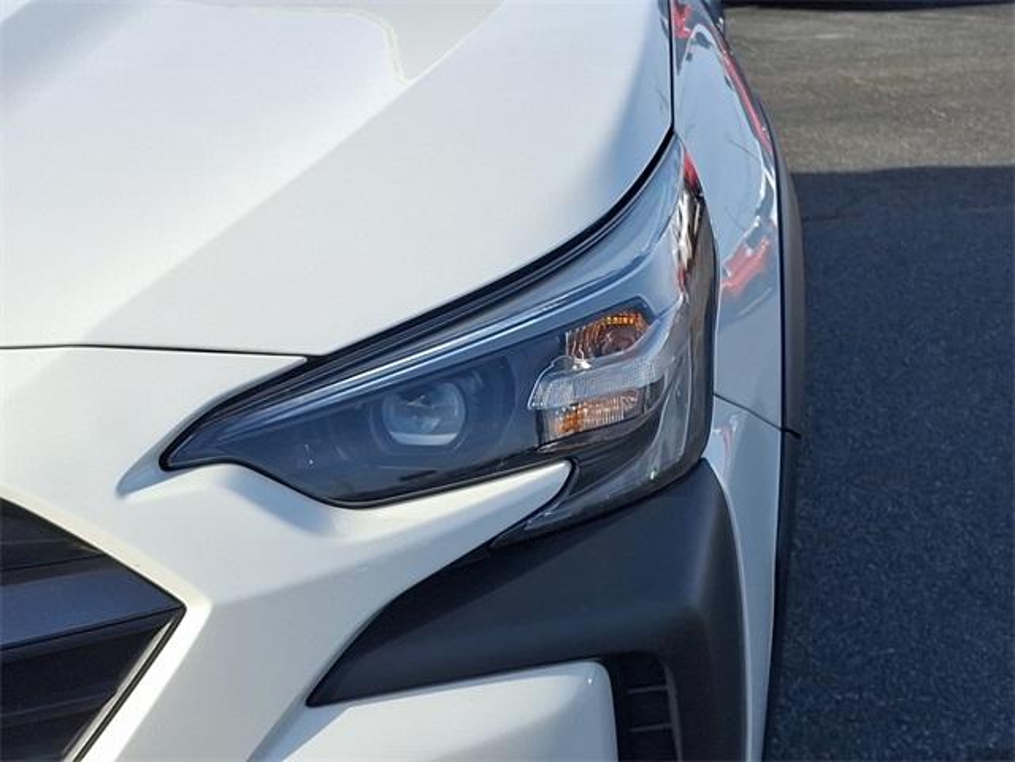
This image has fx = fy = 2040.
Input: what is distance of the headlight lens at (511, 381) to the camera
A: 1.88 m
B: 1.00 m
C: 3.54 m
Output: A
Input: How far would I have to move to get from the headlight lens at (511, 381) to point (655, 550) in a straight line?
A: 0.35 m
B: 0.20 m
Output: B
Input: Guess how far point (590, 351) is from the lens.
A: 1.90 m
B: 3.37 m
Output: A
